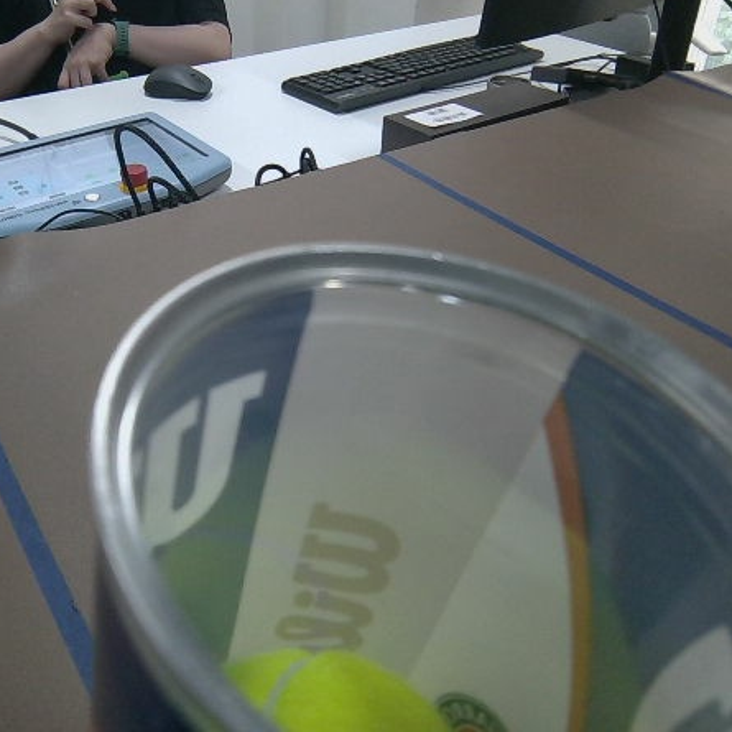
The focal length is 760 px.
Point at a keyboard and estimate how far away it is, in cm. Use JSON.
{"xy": [421, 69], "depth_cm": 119.5}
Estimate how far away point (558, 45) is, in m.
1.30
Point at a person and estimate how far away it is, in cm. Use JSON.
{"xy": [91, 7], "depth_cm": 133.7}
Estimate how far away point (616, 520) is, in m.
0.17
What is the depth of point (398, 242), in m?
0.56
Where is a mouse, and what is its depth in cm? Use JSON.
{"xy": [178, 84], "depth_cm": 114.9}
